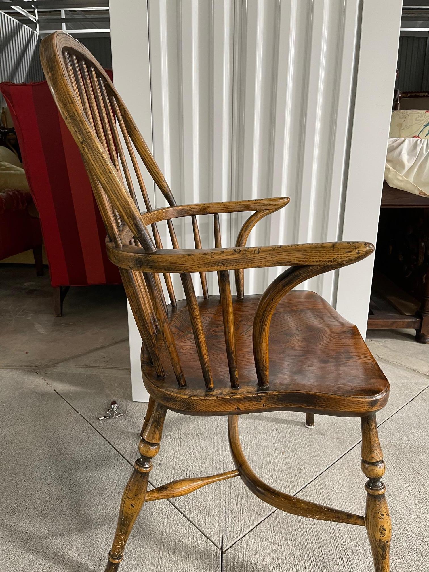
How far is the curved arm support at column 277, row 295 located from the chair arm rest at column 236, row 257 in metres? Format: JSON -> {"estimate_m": 0.098}
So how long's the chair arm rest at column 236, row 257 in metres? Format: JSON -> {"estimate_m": 0.436}
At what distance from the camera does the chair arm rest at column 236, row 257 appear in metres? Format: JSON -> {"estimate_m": 0.941}
